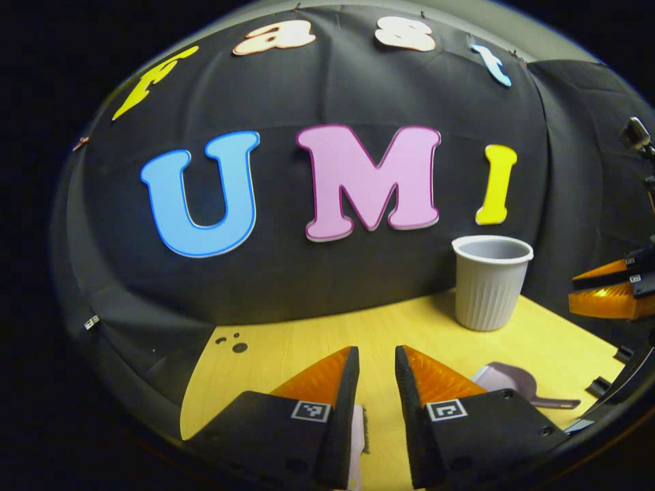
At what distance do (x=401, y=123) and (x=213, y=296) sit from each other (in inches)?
28.87

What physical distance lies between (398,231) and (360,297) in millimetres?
255

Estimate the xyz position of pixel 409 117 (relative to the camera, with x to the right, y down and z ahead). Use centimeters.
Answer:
(17.7, -35.1, 41.0)

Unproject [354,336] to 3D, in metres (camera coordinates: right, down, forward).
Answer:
(0.072, 0.316, 0.611)

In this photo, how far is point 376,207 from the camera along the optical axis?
1.655 ft

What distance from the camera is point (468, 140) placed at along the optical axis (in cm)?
44.1

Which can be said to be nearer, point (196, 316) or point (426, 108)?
point (426, 108)

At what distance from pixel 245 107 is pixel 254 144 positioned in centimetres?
11.1

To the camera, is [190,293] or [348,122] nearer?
[348,122]

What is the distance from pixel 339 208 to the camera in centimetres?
49.8

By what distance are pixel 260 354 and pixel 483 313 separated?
668 mm

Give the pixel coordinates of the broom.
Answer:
[357, 436]

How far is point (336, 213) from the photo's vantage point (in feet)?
1.644

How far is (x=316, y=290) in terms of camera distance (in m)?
0.612

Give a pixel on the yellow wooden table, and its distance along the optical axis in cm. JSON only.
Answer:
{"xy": [288, 347], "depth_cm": 59.9}

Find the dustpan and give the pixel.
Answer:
(514, 381)

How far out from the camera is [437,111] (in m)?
0.400

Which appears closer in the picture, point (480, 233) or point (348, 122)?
point (348, 122)

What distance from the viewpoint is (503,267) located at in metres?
0.384

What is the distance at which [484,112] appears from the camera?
39.4 cm

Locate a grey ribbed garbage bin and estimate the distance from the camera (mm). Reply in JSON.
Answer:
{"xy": [490, 282], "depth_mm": 412}
